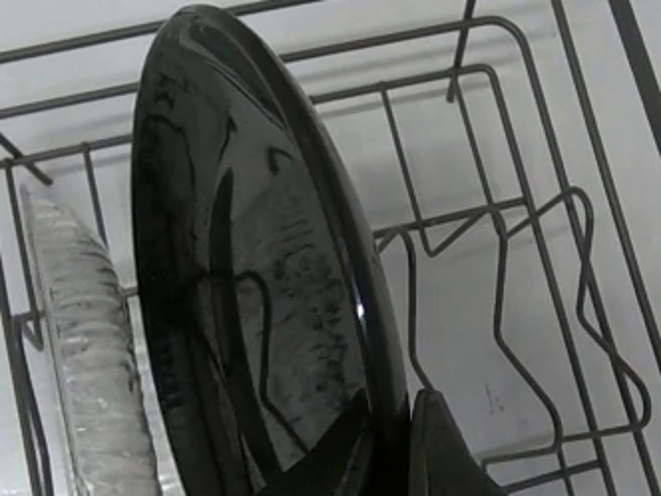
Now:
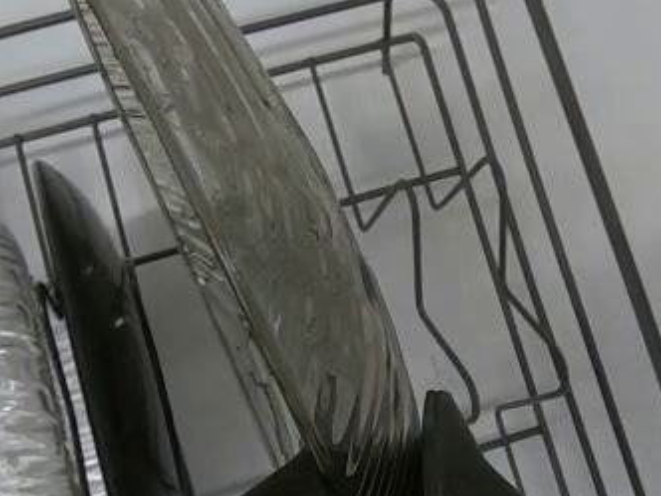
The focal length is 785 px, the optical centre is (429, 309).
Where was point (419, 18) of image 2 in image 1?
[491, 49]
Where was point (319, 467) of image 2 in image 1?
on the gripper
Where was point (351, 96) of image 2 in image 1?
[418, 122]
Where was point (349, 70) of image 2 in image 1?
[414, 97]
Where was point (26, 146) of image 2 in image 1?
[93, 154]
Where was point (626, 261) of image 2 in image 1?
out of view
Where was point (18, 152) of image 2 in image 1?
[86, 160]
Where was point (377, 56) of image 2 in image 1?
[444, 84]
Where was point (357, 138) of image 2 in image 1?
[420, 164]
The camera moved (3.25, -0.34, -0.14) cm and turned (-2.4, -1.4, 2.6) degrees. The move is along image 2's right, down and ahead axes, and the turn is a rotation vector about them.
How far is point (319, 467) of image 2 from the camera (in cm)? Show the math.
Match in image 1: it moves with the camera, so can't triangulate
Depth ≈ 10.3 cm
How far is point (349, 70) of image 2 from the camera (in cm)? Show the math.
Match in image 1: (414, 97)
Lens distortion: small
With the camera's turn undone = (414, 97) rotated by (2.4, 1.4, -2.6) degrees = (423, 62)
Shift in x = 423 − 349 = 74 px
Pixels from centre = 423 − 429 = -6 px
Depth = (focal length × move right − pixels from centre × move ahead) / shift = (785 × 3.25 − (-6) × (-0.14)) / 74 = (2551.25 − 0.84) / 74 = 2550.41 / 74 = 34.5 cm
